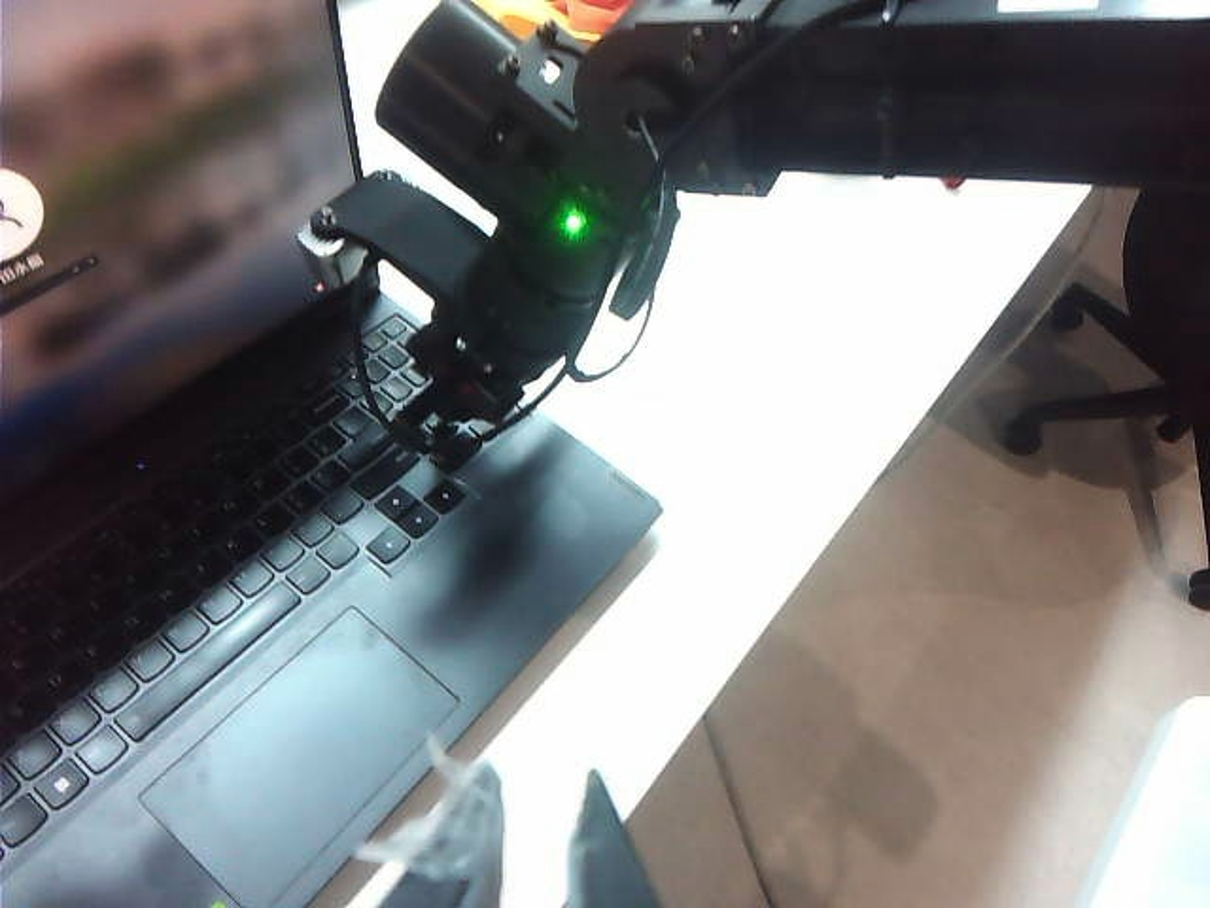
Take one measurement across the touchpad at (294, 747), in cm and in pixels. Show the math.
Actual span: about 7.4 cm
Opposite edges: (247, 700), (358, 811)
Span in pixels = sqrt((358 - 247)^2 + (811 - 700)^2) = 157 px
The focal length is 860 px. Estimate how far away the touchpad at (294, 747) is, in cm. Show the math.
Depth = focal length * actual span / span in pixels = 860 * 7.4 / 157 = 40.5 cm
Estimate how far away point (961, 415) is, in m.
1.661
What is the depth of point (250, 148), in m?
0.420
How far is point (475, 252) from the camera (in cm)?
40.4
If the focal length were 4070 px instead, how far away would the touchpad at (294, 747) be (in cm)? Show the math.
Depth = focal length * actual span / span in pixels = 4070 * 7.4 / 157 = 191.8 cm
